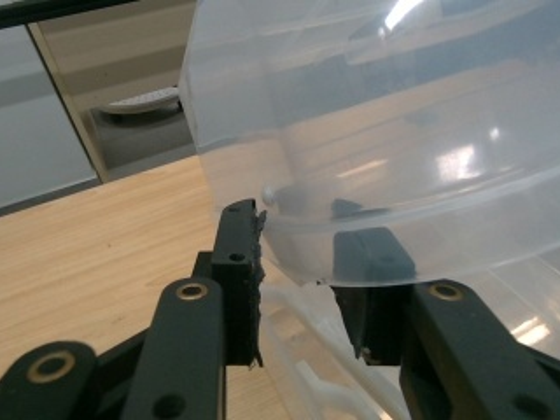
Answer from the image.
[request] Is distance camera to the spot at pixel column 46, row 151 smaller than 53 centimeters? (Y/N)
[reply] N
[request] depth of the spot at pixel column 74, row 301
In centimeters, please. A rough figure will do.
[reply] 32 centimeters
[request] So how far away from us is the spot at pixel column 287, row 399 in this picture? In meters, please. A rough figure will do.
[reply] 0.25 meters
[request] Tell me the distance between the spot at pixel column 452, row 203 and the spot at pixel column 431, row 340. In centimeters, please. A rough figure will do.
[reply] 3 centimeters
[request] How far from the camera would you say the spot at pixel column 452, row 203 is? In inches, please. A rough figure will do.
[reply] 3 inches
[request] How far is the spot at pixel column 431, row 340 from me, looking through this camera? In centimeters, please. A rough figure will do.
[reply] 7 centimeters
